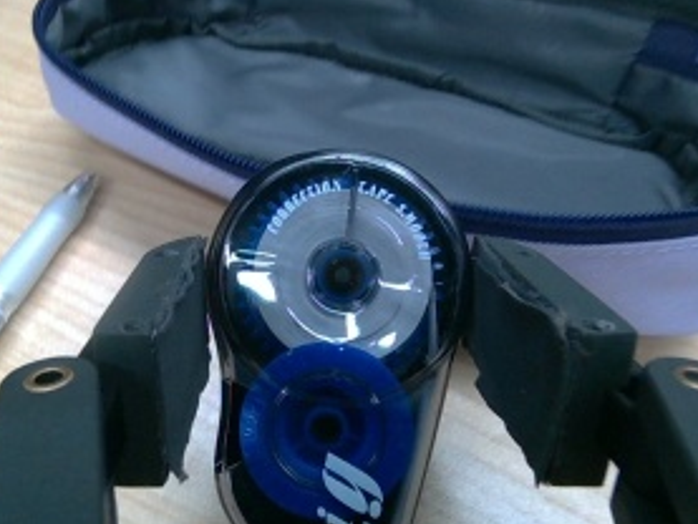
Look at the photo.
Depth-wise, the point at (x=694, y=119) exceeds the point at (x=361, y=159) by 0.088 m.
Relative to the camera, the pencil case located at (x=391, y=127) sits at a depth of 0.197 m.
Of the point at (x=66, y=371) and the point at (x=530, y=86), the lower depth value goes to the point at (x=66, y=371).
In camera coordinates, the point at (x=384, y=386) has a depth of 0.082 m.
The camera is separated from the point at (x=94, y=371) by 0.064 m.
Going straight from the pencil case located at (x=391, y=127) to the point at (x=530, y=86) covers 0.049 m.
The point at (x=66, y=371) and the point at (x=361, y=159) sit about 0.055 m from each other.
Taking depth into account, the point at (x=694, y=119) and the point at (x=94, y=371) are 0.189 m apart.
